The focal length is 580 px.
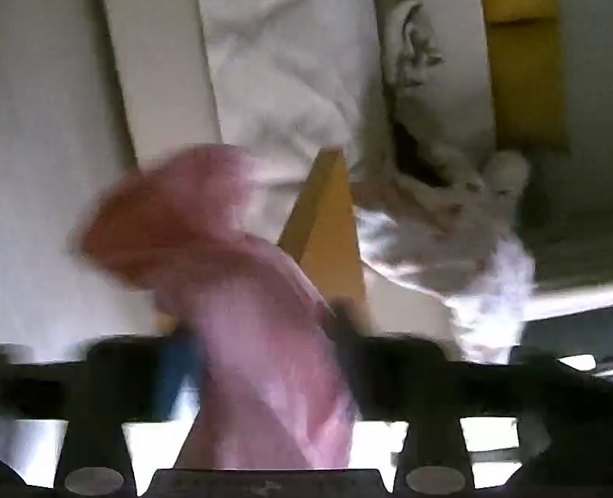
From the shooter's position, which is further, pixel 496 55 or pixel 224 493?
pixel 496 55

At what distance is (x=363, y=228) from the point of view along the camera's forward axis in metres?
0.885

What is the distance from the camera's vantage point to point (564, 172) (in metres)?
1.578

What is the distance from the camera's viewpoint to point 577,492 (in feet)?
0.203

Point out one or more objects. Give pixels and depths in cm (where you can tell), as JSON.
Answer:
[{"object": "sofa", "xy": [286, 26], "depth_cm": 78.9}, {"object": "pink garment", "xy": [253, 320]}]

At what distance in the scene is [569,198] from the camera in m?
1.598

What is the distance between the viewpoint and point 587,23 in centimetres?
147.0

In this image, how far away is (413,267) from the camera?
0.892m

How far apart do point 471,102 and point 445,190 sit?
1.579ft

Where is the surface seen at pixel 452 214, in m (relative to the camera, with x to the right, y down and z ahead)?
(0.247, -0.054, 0.963)

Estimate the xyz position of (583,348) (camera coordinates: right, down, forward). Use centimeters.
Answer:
(77.3, 29.4, 147.7)

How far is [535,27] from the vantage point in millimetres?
1434

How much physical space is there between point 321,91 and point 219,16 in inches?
7.35

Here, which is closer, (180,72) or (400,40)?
(180,72)

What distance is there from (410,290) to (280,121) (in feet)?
1.100

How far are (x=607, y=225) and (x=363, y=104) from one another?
0.861m

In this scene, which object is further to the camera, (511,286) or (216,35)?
(511,286)

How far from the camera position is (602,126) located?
1579 millimetres
